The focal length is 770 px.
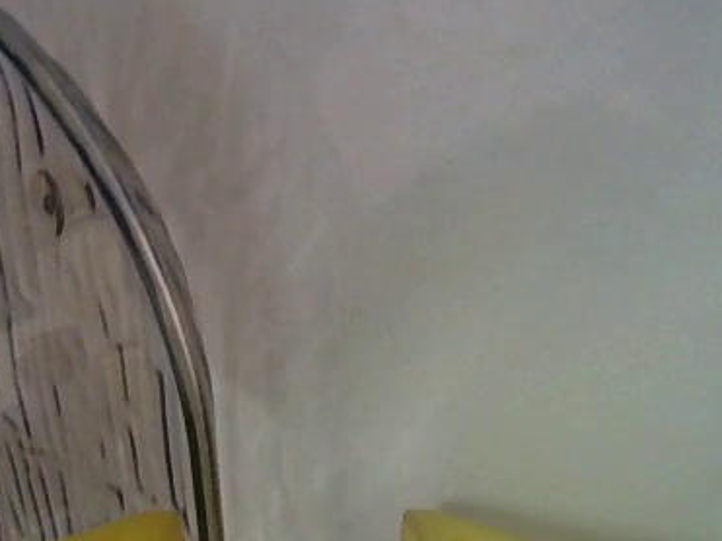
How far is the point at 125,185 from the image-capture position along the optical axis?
0.098 m

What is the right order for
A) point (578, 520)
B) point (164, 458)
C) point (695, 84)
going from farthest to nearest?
point (164, 458)
point (578, 520)
point (695, 84)

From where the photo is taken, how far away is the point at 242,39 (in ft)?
0.275

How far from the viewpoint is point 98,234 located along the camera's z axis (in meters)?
0.103

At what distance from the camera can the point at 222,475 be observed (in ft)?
0.364

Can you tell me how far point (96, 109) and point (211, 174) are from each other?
19 mm

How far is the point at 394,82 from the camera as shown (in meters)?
0.079

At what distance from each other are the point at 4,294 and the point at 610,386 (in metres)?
0.090

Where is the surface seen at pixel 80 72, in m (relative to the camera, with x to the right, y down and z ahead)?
(-0.036, -0.025, 0.095)

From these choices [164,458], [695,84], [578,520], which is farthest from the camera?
[164,458]

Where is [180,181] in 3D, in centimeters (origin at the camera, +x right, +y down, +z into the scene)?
(-2.3, -1.1, 9.5)

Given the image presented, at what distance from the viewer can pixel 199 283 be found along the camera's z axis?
0.325 feet

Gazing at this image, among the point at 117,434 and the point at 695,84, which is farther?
the point at 117,434

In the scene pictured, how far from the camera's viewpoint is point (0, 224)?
0.111 meters

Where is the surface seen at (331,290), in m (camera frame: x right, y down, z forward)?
(-0.004, 0.002, 0.091)

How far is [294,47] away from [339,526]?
0.208 ft

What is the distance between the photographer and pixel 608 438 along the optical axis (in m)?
0.084

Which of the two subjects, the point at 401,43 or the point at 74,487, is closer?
the point at 401,43

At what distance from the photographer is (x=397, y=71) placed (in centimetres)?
7.8

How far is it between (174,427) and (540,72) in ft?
0.235

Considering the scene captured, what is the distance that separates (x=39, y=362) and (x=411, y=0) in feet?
0.271

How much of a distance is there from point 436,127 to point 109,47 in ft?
0.139
